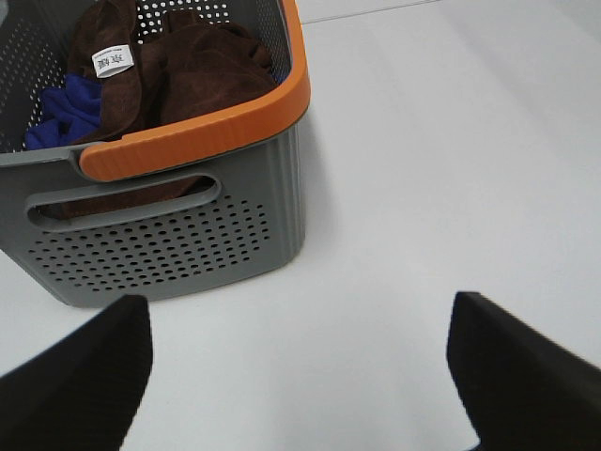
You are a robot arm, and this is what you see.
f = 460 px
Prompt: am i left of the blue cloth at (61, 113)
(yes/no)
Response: No

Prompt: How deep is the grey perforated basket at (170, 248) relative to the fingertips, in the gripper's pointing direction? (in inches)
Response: 8in in the pointing direction.

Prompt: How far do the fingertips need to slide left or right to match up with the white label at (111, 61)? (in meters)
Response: About 0.16m to the left, I think.

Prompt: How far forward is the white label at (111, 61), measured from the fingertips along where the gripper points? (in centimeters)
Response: Around 33cm to go.

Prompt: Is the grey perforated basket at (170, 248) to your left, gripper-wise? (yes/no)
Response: Yes

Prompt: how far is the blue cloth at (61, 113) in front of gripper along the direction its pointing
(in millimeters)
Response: I'd say 360mm.

